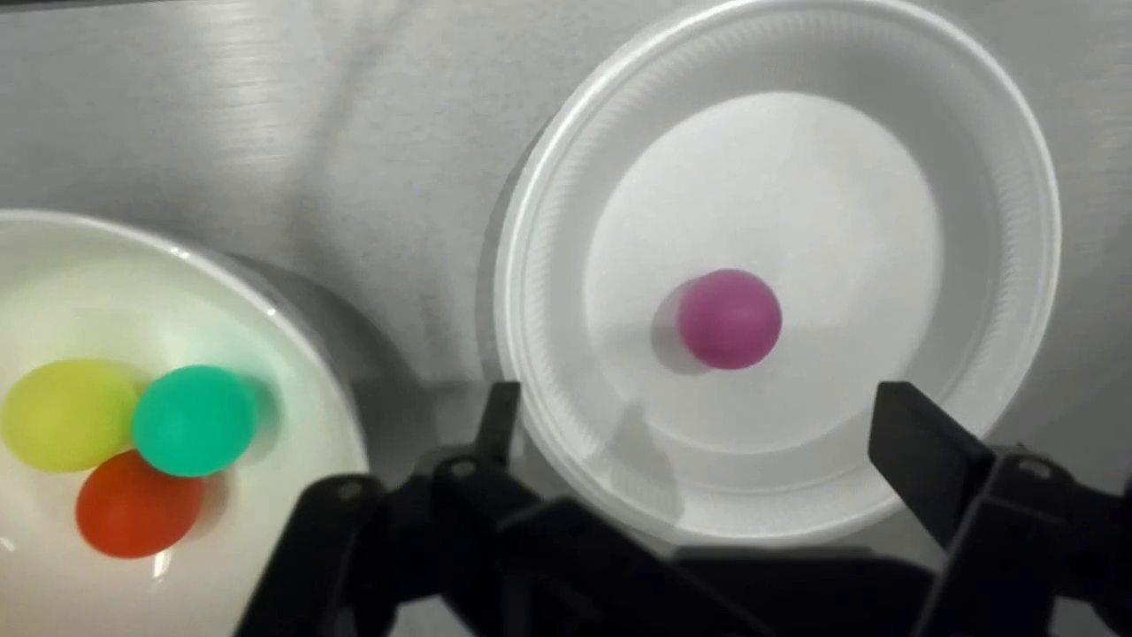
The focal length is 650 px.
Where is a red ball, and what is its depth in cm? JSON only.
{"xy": [139, 505], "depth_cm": 23.0}
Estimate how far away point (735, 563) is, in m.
0.095
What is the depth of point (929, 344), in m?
0.290
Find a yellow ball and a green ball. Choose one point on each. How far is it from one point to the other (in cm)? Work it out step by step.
Yellow ball: at (72, 401), depth ≈ 22.7 cm
Green ball: at (195, 417), depth ≈ 22.6 cm
Offset across the image ≈ 4.4 cm
Depth offset = 22.7 − 22.6 = 0.1 cm
Straight-line distance = √(offset across the image² + depth offset²) = √(4.4² + 0.1²) = 4.4 cm
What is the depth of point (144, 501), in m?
0.231
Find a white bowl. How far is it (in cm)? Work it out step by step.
Location: (799, 142)
Opposite edges: (497, 272), (1057, 272)
Size in pixels = 1057 − 497 = 560 px
Real size ≈ 23.2 cm
Depth = focal length × real size ÷ size in pixels = 650 × 23.2 ÷ 560 = 26.9 cm
